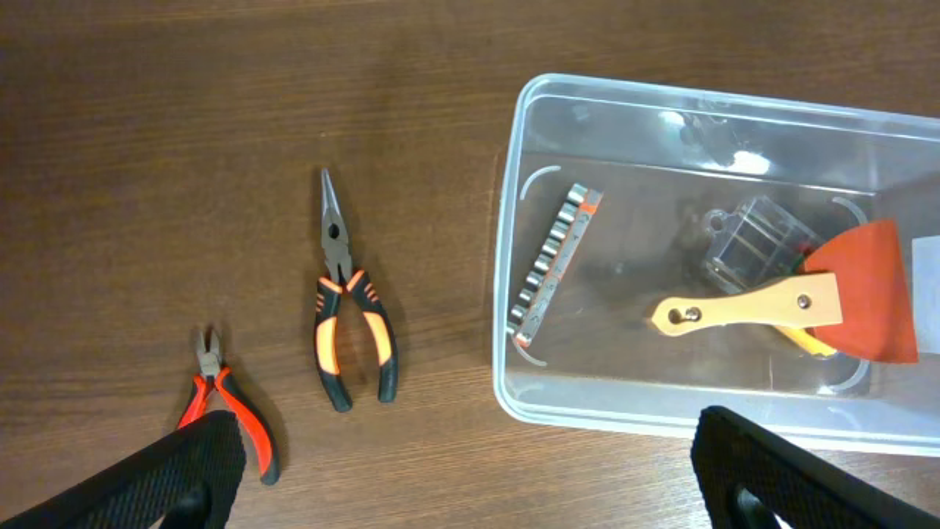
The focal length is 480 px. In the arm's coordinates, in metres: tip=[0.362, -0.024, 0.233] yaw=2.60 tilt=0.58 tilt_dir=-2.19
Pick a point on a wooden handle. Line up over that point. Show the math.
Wooden handle: pixel (795, 303)
Spot straight below the gripper: (451, 354)
Gap right in the image ≈ 0.225 m
Gap up in the image ≈ 0.037 m
Image right, in the arm's axes = (cos(yaw), sin(yaw)) = (cos(2.60), sin(2.60)) = (-0.857, 0.516)
Image up, in the arm's axes = (-sin(yaw), cos(yaw)) = (-0.516, -0.857)
Move = gap right × image right + gap up × image up = 0.225 × (-0.857, 0.516) + 0.037 × (-0.516, -0.857) = (-0.212, 0.084) m
Target = tip + move = (0.362, -0.024) + (-0.212, 0.084) = (0.150, 0.060) m
Distance to move = √((-0.212)² + 0.084²) = 0.228 m
Lined up before the move (within 0.02 m)? 0.228 ≥ 0.02, so no
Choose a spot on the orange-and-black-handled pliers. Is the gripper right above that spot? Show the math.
Orange-and-black-handled pliers: pixel (347, 278)
Spot straight below the gripper: (451, 354)
Gap right in the image ≈ -0.072 m
Gap up in the image ≈ 0.051 m
Image right, in the arm's axes = (cos(yaw), sin(yaw)) = (cos(2.60), sin(2.60)) = (-0.857, 0.516)
Image up, in the arm's axes = (-sin(yaw), cos(yaw)) = (-0.516, -0.857)
Move = gap right × image right + gap up × image up = -0.072 × (-0.857, 0.516) + 0.051 × (-0.516, -0.857) = (0.035, -0.081) m
Target = tip + move = (0.362, -0.024) + (0.035, -0.081) = (0.397, -0.105) m
Distance to move = √(0.035² + (-0.081)²) = 0.088 m
Lined up (within 0.02 m)? 0.088 ≥ 0.02, so no
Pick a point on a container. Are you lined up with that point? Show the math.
Container: pixel (693, 156)
Spot straight below the gripper: (451, 354)
Gap right in the image ≈ 0.175 m
Gap up in the image ≈ 0.145 m
Image right, in the arm's axes = (cos(yaw), sin(yaw)) = (cos(2.60), sin(2.60)) = (-0.857, 0.516)
Image up, in the arm's axes = (-sin(yaw), cos(yaw)) = (-0.516, -0.857)
Move = gap right × image right + gap up × image up = 0.175 × (-0.857, 0.516) + 0.145 × (-0.516, -0.857) = (-0.225, -0.034) m
Target = tip + move = (0.362, -0.024) + (-0.225, -0.034) = (0.137, -0.058) m
Distance to move = √((-0.225)² + (-0.034)²) = 0.228 m
Lined up (within 0.02 m)? 0.228 ≥ 0.02, so no
